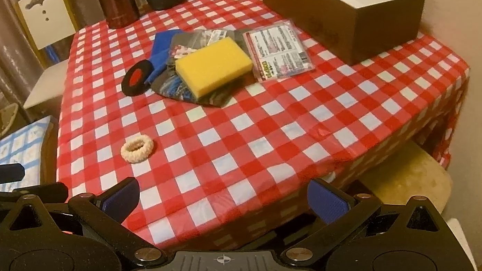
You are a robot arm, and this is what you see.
the yellow sponge longest visible dimension: 11.1 centimeters
the brown box at x=361, y=12 depth value: 34.5 centimeters
larger camera distance the yellow sponge or the blue cloth at x=163, y=38: the blue cloth
